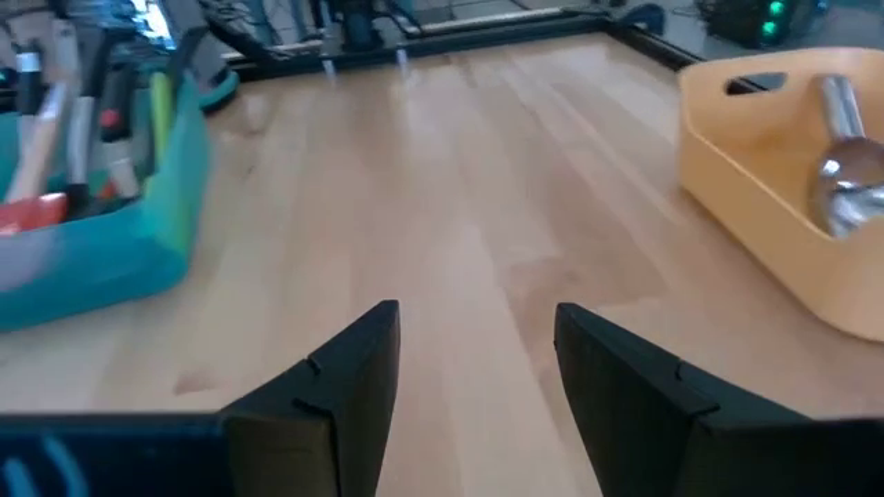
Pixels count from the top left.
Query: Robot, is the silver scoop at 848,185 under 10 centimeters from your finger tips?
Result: no
